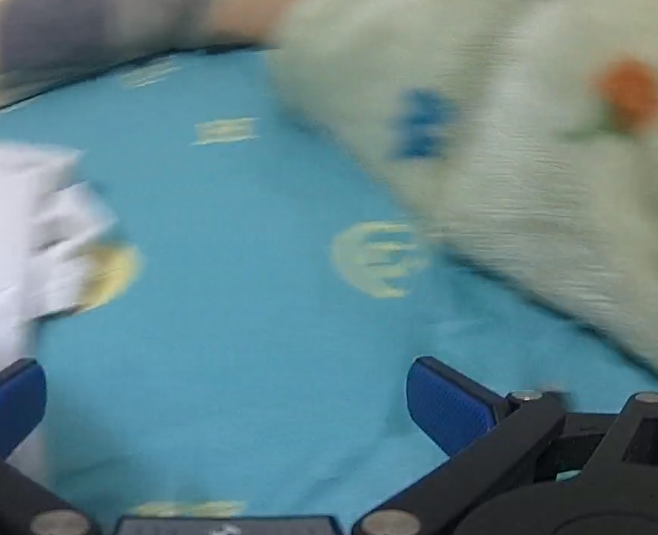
**Question:** I'd like to know which is nearer the camera: point (492, 218) or point (153, 396). Tell me briefly.
**Answer:** Pretty sure it's point (153, 396).

**Question:** Looking at this photo, is point (450, 342) or point (223, 42) farther from where the picture was taken? Tell me briefly.
**Answer:** I'd go with point (223, 42).

**Question:** What's the distance to point (22, 214) from the camera position (centimeters)? Tell me briefly.
**Answer:** Looks like 30.8 cm.

**Question:** Find the depth of point (354, 338). Measure in centimeters. Tell me briefly.
**Answer:** Point (354, 338) sits about 30.9 cm away.

